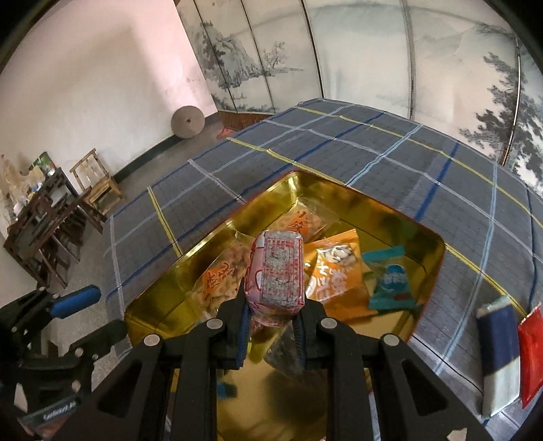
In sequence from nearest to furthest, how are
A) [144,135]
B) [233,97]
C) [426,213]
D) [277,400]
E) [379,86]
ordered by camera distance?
1. [277,400]
2. [426,213]
3. [379,86]
4. [233,97]
5. [144,135]

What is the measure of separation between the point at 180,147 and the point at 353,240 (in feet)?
9.159

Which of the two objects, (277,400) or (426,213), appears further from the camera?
(426,213)

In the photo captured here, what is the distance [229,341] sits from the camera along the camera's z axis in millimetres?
70

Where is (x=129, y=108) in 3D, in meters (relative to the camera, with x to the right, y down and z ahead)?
(-1.809, -1.552, 1.868)

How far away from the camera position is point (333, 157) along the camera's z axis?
311 millimetres

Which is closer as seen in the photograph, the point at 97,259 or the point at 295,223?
the point at 295,223

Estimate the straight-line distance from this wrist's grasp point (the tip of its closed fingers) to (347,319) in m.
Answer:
0.072

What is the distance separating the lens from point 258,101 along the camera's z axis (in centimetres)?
142.6

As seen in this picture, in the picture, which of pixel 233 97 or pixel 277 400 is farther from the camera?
pixel 233 97

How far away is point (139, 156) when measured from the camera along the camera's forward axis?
92.54 inches

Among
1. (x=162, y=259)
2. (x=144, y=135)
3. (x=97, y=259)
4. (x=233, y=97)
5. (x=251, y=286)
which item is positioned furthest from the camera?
(x=144, y=135)

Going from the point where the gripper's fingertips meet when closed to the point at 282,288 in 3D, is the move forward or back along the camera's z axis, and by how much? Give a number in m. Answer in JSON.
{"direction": "back", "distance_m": 0.047}

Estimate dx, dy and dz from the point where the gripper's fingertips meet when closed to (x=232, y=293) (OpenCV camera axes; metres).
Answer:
(-0.033, 0.018, 0.041)

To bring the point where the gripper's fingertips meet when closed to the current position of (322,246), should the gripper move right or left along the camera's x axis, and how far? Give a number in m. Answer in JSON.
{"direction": "right", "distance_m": 0.042}

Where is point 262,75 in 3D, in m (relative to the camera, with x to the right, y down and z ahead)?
(-0.058, -1.090, 1.172)

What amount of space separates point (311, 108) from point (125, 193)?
7.833ft

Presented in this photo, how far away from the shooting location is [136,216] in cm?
33.6

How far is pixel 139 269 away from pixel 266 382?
222 mm

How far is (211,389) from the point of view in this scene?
48mm

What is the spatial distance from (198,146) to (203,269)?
2.391 meters

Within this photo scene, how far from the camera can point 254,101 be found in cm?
145.2

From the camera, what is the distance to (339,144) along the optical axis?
33.8 centimetres

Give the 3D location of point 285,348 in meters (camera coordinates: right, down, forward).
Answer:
(0.010, 0.082, 0.128)

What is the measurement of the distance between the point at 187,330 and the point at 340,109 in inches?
22.58

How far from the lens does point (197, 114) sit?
244.2 centimetres

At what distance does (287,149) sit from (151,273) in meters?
0.299
